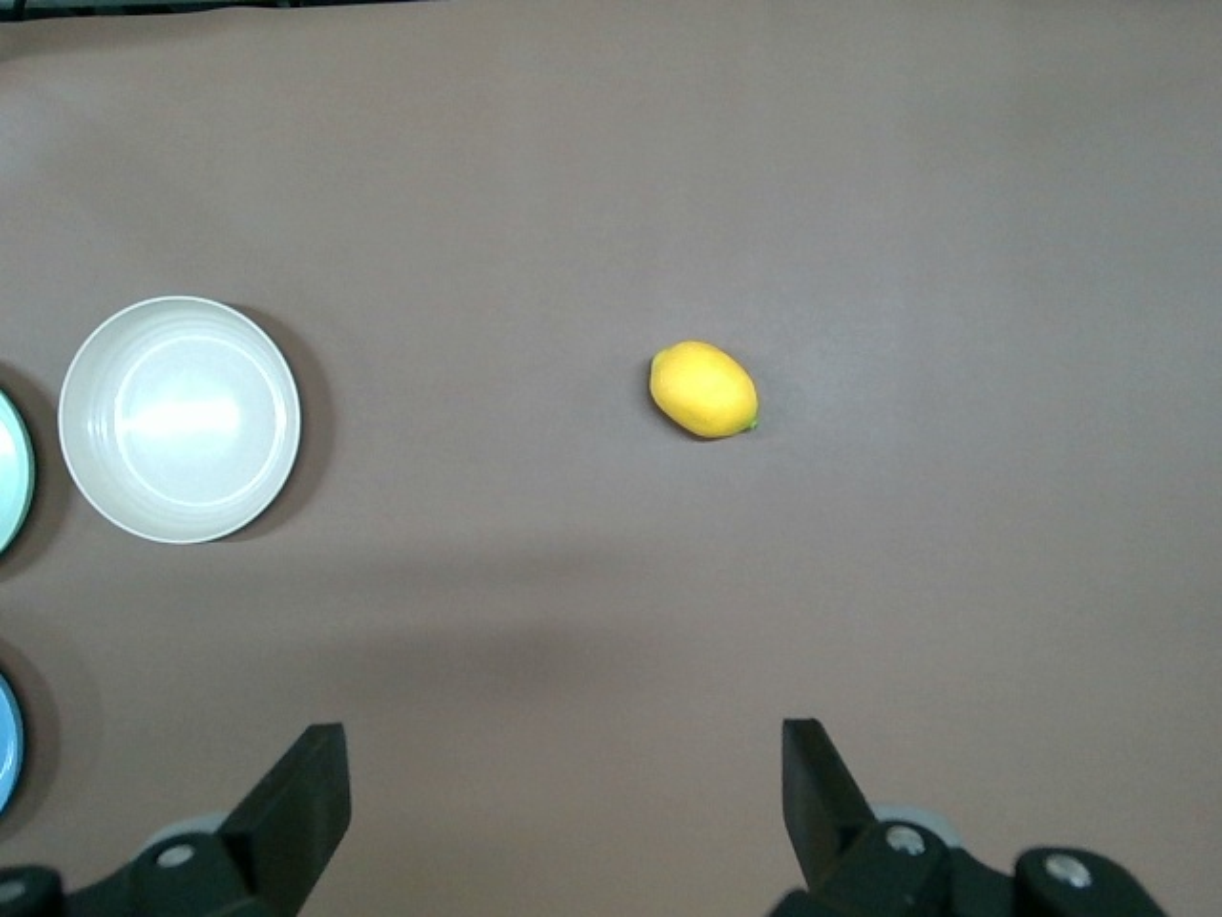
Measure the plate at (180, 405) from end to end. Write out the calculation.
Actual size ~ 20.1 cm
Opposite edges: (179, 297), (179, 543)
Size in the image = 543 - 297 = 246 px
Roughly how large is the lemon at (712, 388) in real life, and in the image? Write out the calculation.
Actual size ~ 7.9 cm
Opposite edges: (650, 388), (755, 388)
Size in the image = 755 - 650 = 105 px
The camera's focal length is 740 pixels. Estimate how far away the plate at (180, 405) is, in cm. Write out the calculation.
Distance = focal length * actual size / size in the image = 740 * 20.1 / 246 = 60.5 cm
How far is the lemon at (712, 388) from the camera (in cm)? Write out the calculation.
Distance = focal length * actual size / size in the image = 740 * 7.9 / 105 = 55.7 cm
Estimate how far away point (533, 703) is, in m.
0.607
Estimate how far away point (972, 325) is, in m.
0.581
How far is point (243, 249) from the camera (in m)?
0.606
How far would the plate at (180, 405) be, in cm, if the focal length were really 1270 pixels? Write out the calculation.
Distance = focal length * actual size / size in the image = 1270 * 20.1 / 246 = 103.8 cm
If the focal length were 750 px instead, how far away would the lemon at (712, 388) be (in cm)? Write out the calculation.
Distance = focal length * actual size / size in the image = 750 * 7.9 / 105 = 56.4 cm
